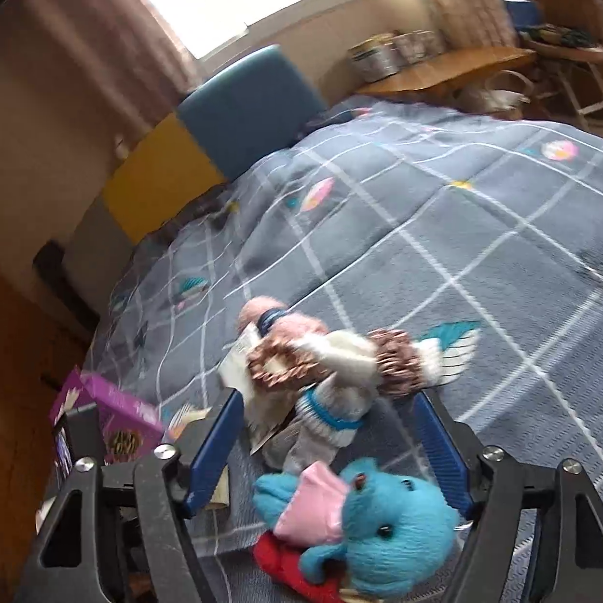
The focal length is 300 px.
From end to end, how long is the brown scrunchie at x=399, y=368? Approx. 4.5 centimetres.
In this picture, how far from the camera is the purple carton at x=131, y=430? Approx. 30.3 centimetres.
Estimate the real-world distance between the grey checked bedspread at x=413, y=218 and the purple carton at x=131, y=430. Approx. 43.9 centimetres.
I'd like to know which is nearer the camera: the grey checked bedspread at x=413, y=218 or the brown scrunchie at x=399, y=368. The brown scrunchie.
